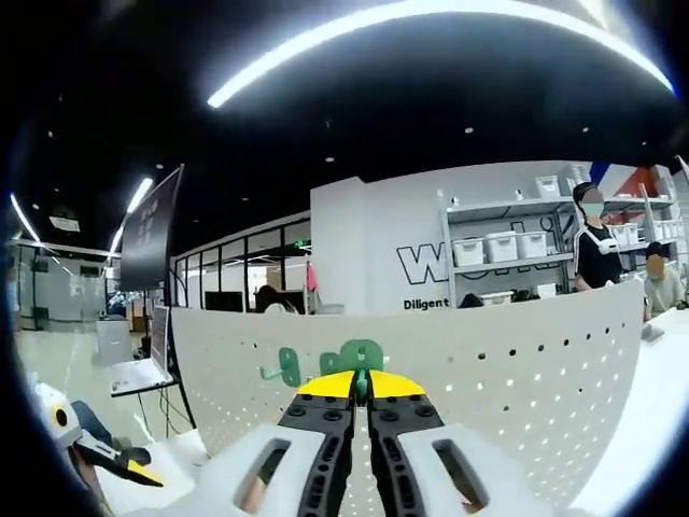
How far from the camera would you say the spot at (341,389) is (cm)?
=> 8.6cm
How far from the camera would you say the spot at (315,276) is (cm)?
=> 285.7cm
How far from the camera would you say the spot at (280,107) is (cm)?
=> 165.7cm
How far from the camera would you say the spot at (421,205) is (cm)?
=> 262.4cm
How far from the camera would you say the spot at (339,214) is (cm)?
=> 284.8cm
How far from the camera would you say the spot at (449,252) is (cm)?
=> 190.2cm
